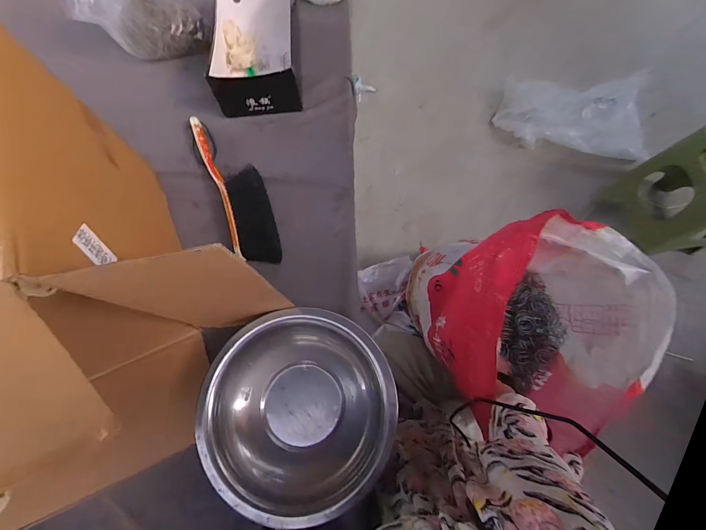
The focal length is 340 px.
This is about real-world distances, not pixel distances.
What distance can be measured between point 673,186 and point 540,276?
489 millimetres

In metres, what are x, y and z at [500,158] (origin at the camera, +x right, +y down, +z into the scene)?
(0.523, -0.377, 1.190)

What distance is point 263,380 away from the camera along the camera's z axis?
555 millimetres

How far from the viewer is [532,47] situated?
1220mm

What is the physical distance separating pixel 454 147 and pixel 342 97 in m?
0.722

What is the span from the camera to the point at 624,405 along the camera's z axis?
0.442 metres

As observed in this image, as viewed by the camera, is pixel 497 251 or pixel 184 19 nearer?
pixel 497 251

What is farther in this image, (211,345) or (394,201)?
(394,201)

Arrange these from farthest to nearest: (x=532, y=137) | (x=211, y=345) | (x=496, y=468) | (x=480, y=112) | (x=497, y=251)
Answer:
(x=480, y=112), (x=532, y=137), (x=211, y=345), (x=497, y=251), (x=496, y=468)

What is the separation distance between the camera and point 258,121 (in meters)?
0.732

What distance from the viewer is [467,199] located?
1.268 meters

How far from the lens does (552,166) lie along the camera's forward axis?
1.041 meters

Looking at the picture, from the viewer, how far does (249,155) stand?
0.709 meters

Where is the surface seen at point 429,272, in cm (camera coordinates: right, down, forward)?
(16.0, 1.5, 69.9)

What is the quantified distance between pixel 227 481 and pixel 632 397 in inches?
21.78

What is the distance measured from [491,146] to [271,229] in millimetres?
957

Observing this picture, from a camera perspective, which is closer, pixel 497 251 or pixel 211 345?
pixel 497 251

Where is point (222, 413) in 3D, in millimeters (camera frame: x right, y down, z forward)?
(-200, 228, 513)

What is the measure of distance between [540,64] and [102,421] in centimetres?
149.3

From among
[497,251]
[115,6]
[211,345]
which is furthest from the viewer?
[115,6]

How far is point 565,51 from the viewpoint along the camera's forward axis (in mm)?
1135

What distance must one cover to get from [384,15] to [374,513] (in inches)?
80.45

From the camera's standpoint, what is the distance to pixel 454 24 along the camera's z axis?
1.498 meters
